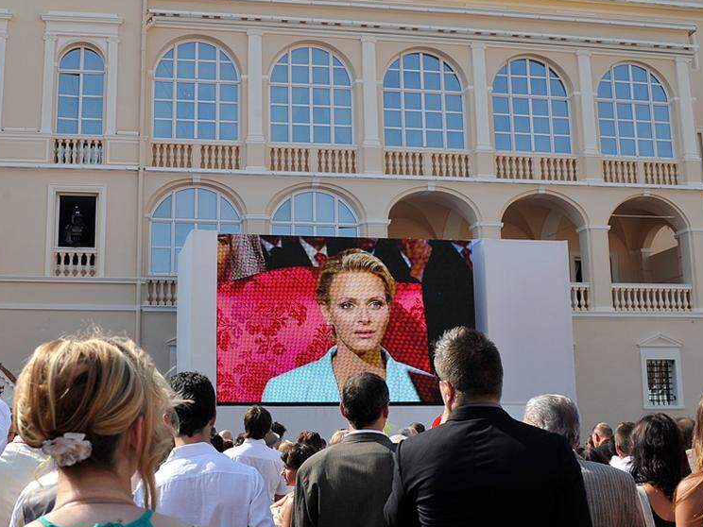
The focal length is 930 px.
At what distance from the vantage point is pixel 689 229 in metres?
23.5

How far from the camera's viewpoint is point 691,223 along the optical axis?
2352 centimetres

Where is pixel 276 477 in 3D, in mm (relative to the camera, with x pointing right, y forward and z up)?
(-516, 6397, -1463)

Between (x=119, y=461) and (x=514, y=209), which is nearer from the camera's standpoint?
(x=119, y=461)

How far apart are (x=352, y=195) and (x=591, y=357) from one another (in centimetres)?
685

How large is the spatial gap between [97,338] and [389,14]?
21519 mm

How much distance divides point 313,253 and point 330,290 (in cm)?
82

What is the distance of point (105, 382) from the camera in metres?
2.27

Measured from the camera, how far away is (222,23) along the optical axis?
2184 centimetres

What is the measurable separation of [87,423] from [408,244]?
1713cm

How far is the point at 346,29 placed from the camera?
22.4 m

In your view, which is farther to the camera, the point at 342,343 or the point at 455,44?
the point at 455,44

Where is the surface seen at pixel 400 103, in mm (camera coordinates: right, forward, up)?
(1184, 22618, 3908)

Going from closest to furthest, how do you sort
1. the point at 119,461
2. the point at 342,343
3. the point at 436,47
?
the point at 119,461
the point at 342,343
the point at 436,47

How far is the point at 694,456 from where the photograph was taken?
4.45 meters

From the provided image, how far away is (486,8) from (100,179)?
35.1 ft

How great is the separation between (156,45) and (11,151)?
4.16 meters

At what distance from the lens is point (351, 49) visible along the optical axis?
73.7 feet

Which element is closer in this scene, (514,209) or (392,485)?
(392,485)

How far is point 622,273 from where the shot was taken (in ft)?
86.3

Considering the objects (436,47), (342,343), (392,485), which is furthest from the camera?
(436,47)

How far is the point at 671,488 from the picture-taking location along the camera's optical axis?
180 inches

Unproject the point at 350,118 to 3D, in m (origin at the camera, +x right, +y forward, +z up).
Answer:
(-0.04, 22.32, 3.50)
